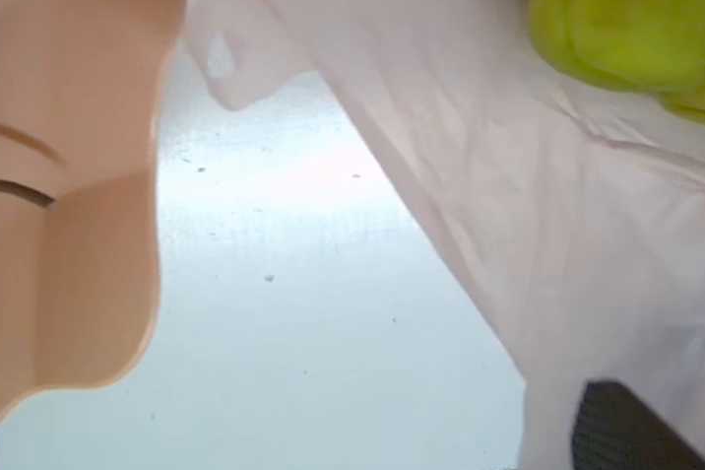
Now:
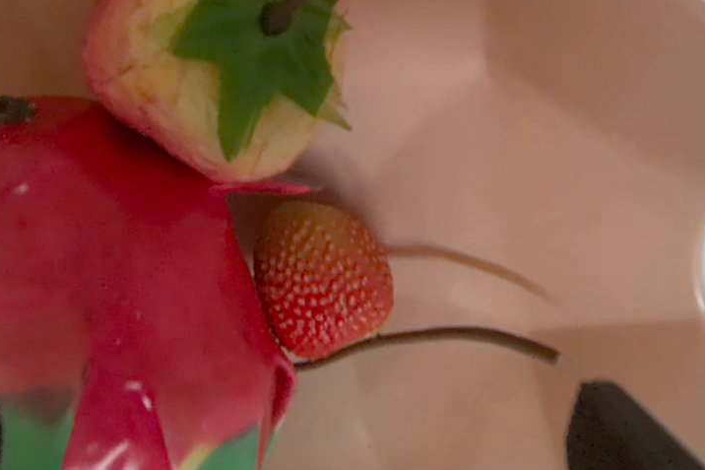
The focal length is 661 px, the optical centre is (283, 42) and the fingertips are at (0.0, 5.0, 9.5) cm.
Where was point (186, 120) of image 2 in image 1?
out of view
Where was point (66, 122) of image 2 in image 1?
out of view
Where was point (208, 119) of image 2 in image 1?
out of view
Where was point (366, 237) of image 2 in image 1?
out of view
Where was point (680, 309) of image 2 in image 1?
[136, 165]
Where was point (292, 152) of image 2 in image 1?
out of view
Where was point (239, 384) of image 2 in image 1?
out of view
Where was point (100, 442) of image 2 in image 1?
out of view
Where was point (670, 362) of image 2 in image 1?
[120, 207]
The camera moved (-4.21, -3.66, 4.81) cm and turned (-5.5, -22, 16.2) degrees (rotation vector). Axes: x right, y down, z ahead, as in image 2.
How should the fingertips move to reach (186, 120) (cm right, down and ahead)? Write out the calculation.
Match in image 1: out of view, so can't triangulate
Estimated depth ~ 12.1 cm
Right of the camera = (x - centre x) * depth / focal length = (186 - 283) * 12.1 / 661 = -1.8 cm
Down from the camera = (y - centre y) * depth / focal length = (120 - 42) * 12.1 / 661 = 1.4 cm
Offset = (right, down, depth) - fingertips = (-1.8, 1.4, 12.1) - (0.0, 5.0, 9.5) = (-1.8, -3.6, 2.6) cm
Is that point where the fingertips would close? no
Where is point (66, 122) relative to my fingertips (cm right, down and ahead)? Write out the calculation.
Match in image 1: out of view, so can't triangulate
Estimated depth ~ 13.7 cm
Right of the camera ~ -4.5 cm
Down from the camera ~ 1.5 cm
Offset = (right, down, depth) - fingertips = (-4.5, 1.5, 13.7) - (0.0, 5.0, 9.5) = (-4.5, -3.5, 4.2) cm
Is that point where the fingertips would close? no
